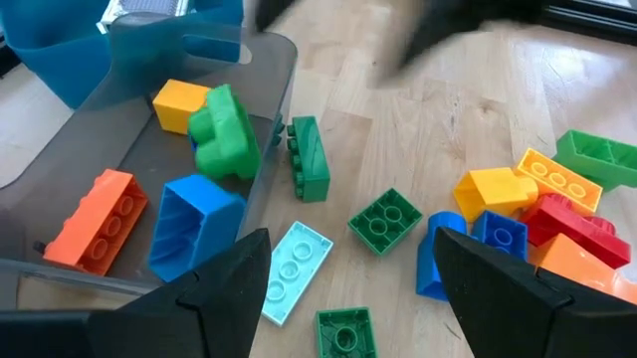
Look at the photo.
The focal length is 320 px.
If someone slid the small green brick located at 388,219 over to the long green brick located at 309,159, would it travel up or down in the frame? Up.
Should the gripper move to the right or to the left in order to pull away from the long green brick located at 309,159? Right.
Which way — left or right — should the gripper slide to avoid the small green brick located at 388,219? Left.
